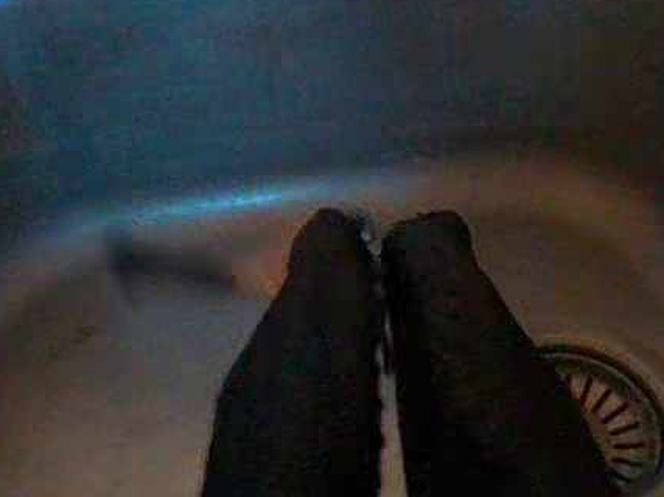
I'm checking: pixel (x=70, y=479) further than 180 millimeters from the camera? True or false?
true
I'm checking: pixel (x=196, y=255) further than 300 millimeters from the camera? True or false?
true
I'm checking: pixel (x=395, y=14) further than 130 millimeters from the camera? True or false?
true
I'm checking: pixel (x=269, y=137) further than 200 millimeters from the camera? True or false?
true
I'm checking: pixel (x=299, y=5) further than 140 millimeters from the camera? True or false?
true
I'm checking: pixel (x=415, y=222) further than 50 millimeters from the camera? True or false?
true
